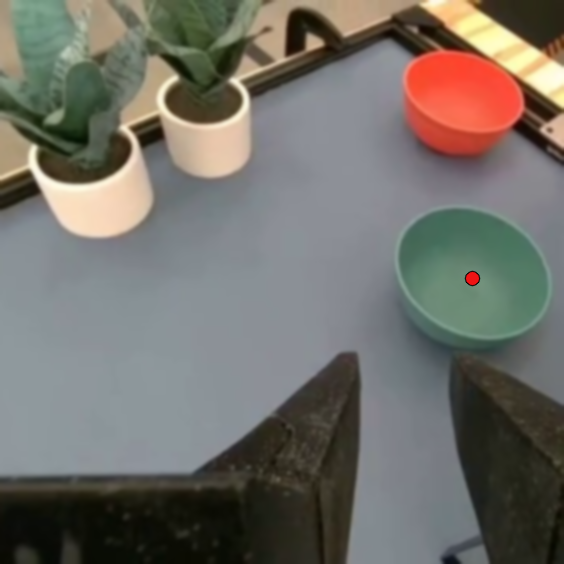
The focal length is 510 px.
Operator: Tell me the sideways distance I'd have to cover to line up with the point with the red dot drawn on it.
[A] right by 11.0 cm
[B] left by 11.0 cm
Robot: A
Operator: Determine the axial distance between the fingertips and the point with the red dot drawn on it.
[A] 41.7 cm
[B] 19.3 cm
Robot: A
